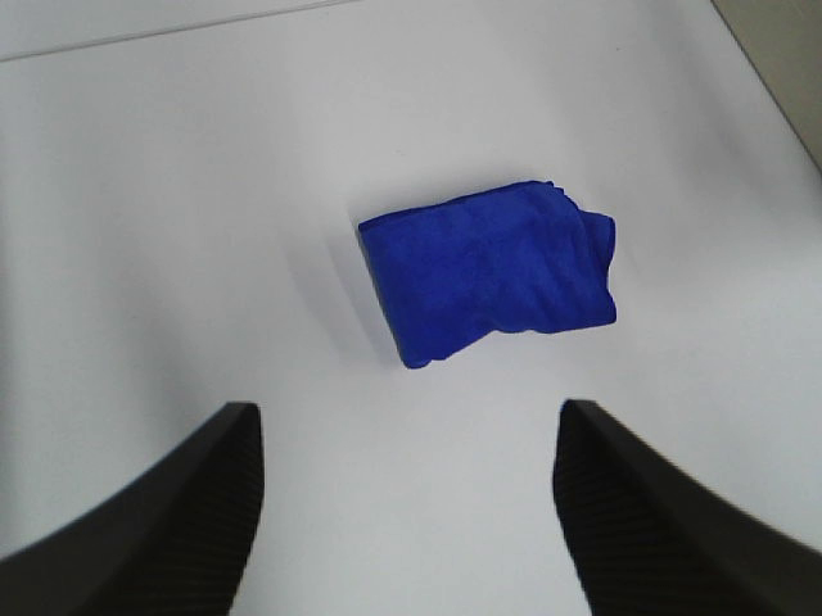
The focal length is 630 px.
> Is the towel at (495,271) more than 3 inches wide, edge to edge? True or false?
true
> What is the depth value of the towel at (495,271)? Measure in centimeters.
42.5 centimeters
